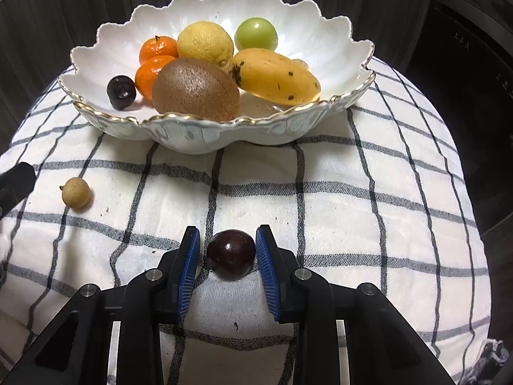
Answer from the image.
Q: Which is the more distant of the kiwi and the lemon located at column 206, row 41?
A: The lemon
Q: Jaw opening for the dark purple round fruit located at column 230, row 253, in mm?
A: Around 25 millimetres
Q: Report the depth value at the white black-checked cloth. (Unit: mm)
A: Around 144 millimetres
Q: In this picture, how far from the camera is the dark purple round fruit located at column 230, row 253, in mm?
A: Around 107 millimetres
